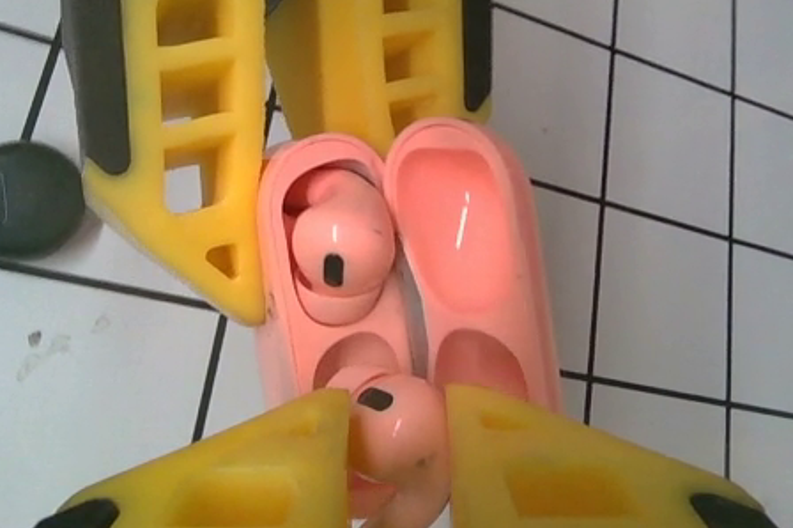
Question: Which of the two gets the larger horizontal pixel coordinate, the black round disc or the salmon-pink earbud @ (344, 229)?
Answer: The salmon-pink earbud

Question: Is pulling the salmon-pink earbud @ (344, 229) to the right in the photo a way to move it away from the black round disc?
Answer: Yes

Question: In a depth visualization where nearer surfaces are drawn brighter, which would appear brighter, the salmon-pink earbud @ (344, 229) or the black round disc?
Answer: The salmon-pink earbud

